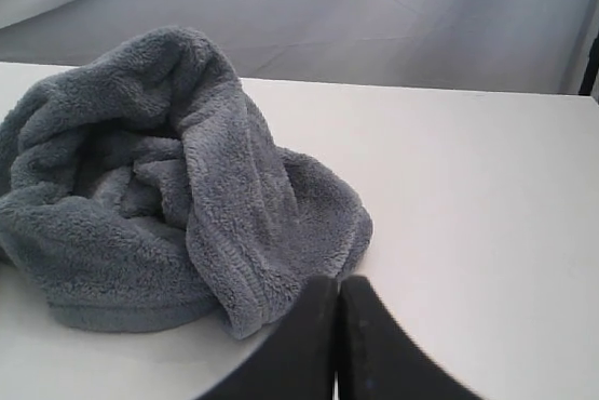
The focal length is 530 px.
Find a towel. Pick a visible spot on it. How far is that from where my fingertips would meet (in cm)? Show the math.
Where the fingertips would meet: at (338, 341), depth: about 12.0 cm
Towel: at (150, 182), depth: about 37.7 cm
Forward = object depth - fingertip depth = 37.7 - 12.0 = 25.7 cm
Right of the fingertips: about -13.0 cm
Down from the fingertips: about -4.1 cm
Straight-line distance = sqrt(forward^2 + right^2 + down^2) = sqrt(25.7^2 + (-13.0)^2 + (-4.1)^2) = 29.1 cm
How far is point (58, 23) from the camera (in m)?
1.125
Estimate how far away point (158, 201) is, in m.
0.379
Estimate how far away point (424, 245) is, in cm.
41.7
